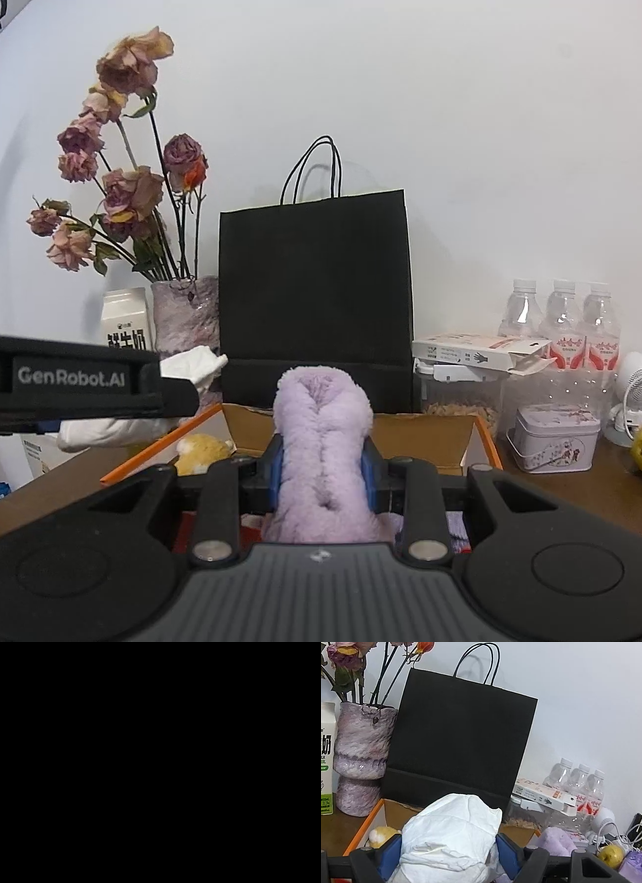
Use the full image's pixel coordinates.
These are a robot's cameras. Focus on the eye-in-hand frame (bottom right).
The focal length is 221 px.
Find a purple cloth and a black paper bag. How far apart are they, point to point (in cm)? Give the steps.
Purple cloth: pixel (557, 841), depth ≈ 16.5 cm
Black paper bag: pixel (460, 735), depth ≈ 40.1 cm
Gap in the image plane ≈ 15.6 cm
Depth gap = 40.1 − 16.5 = 23.6 cm
Straight-line distance = √(gap in the image plane² + depth gap²) = √(15.6² + 23.6²) = 28.3 cm
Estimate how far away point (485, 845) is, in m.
0.131
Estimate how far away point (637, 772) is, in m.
0.524
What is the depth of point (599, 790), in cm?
50.6
